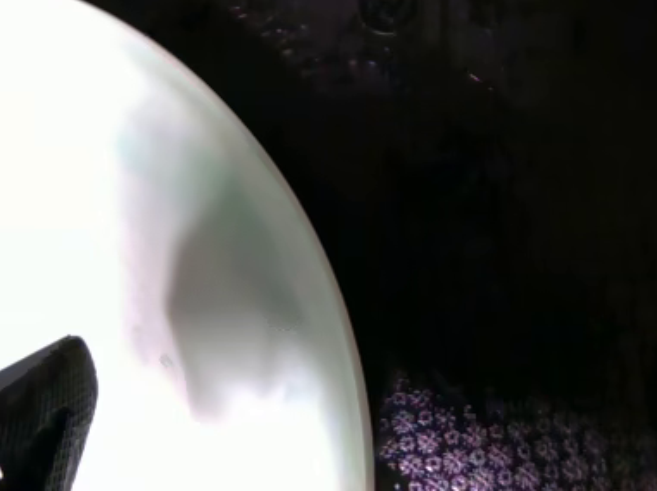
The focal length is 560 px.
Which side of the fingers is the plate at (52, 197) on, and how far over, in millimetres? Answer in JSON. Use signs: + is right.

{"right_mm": -65}

